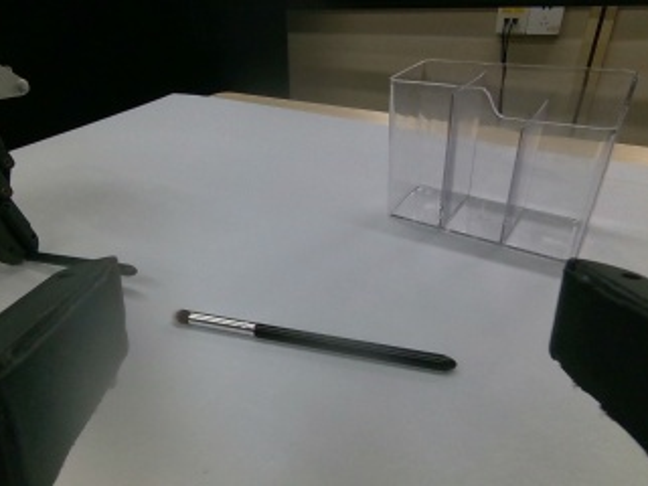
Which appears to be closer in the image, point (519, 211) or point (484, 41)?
point (519, 211)

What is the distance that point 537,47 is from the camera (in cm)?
131.7

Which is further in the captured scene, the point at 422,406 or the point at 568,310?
the point at 422,406

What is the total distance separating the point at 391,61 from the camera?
1.560 meters

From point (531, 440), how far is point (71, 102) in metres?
0.994

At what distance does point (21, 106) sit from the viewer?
79.8 cm

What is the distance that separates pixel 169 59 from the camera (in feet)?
3.438

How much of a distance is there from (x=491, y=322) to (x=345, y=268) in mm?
92

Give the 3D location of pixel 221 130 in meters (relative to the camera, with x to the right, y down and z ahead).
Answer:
(-0.124, -0.136, 0.525)

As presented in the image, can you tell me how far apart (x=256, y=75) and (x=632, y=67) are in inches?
41.32

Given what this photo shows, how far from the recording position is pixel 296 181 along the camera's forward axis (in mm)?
396

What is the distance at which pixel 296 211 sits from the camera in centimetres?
35.0

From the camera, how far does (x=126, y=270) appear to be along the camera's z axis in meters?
0.288

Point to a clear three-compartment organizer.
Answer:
(507, 152)

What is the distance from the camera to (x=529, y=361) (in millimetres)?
215

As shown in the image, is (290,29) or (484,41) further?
(290,29)

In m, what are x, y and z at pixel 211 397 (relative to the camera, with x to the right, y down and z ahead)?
(-0.054, 0.073, 0.206)

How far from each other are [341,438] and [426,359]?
2.22 inches
